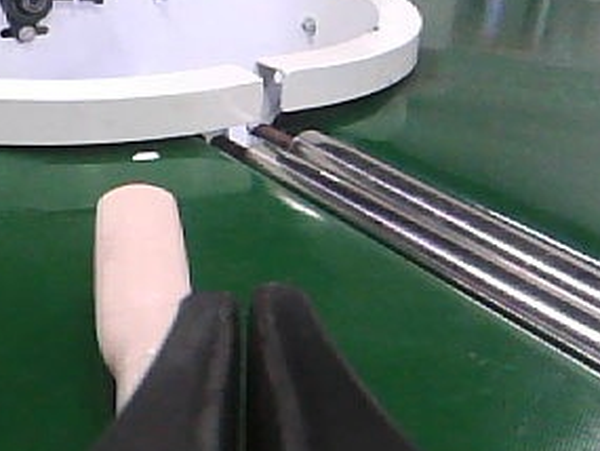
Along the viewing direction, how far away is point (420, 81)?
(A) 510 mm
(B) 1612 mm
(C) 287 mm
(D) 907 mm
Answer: D
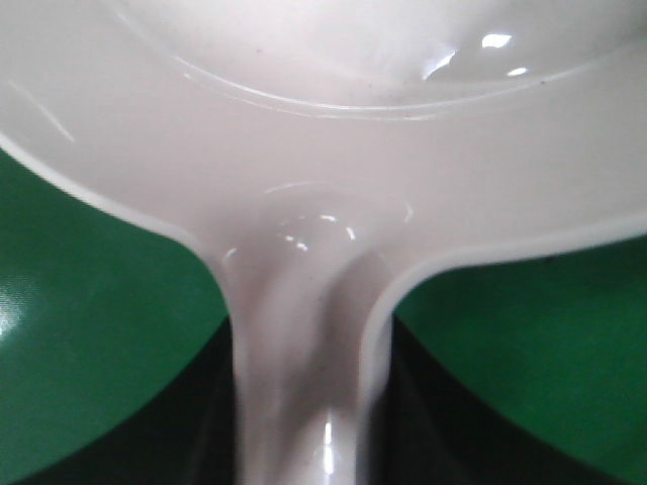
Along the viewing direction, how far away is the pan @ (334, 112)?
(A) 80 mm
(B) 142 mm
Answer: B
